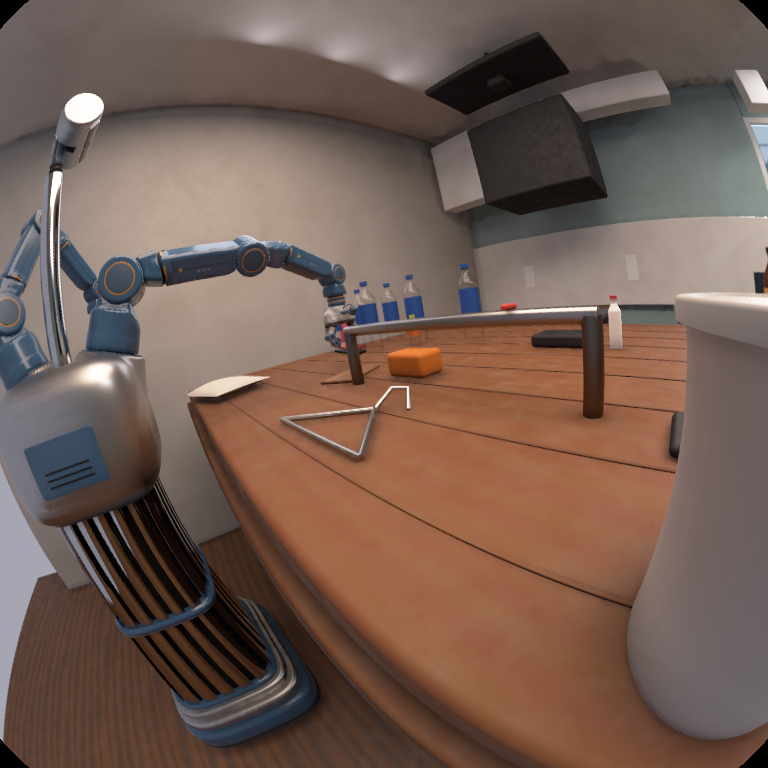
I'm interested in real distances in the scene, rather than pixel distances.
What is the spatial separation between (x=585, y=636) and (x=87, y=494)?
68.7 centimetres

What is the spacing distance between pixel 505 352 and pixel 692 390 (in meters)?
0.825

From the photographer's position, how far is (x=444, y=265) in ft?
8.596

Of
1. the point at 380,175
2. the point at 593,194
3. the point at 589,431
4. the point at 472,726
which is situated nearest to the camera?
the point at 472,726

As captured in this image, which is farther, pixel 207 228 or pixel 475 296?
pixel 207 228

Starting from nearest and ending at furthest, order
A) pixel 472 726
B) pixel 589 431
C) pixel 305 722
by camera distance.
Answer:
pixel 472 726 < pixel 589 431 < pixel 305 722

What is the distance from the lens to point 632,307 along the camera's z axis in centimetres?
191.2

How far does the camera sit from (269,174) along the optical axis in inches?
62.66

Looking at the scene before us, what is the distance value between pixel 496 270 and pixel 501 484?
2.919 m

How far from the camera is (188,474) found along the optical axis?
4.840 feet

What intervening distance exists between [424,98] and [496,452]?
2578mm

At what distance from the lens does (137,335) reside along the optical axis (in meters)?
0.547

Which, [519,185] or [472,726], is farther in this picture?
[519,185]

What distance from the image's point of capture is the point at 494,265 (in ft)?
9.023

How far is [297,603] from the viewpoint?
0.705 ft

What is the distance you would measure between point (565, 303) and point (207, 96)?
10.101ft

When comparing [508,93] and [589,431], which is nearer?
[589,431]

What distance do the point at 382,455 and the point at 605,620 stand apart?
0.957 feet

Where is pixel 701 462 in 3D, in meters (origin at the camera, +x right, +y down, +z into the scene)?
(0.097, 0.024, 0.059)

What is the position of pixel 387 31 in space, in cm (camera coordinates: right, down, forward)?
(1.9, -190.6, 92.7)

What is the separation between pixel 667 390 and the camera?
13.93 inches

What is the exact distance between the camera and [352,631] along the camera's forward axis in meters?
0.156

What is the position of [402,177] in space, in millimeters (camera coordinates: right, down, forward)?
(155, -1731, 2251)
